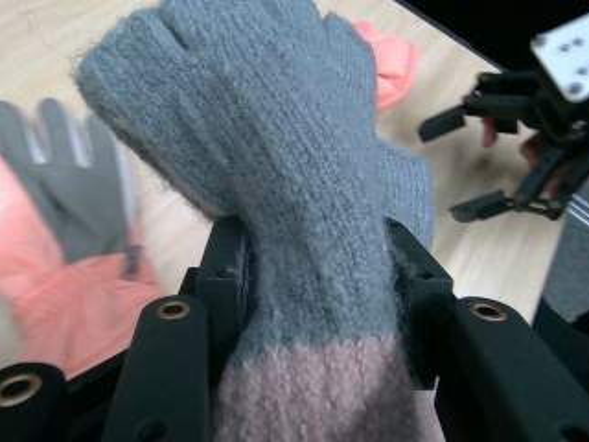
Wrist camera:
What's the as-the-crow-flies distance from the knit glove at <286, 185> to the point at <54, 266>?
=> About 210 mm
So how far away from us is the knit glove at <286, 185> in this picture?
=> About 84 mm
Can you tell if the point at <69, 37> is more than 200 mm away from the camera? Yes or no?
=> Yes
What's the z-distance of the point at <554, 150> from the camera?
=> About 298 mm
Q: distance between the point at <56, 127> and the point at <302, 105>?
=> About 266 mm
What's the z-distance of the point at <56, 127> from the camera?
=> About 282 mm
Is the point at <302, 105> further away from the camera than the point at <54, 266>? Yes or no?
=> No
How far back from the lens is the point at <57, 35>?
=> About 343 mm
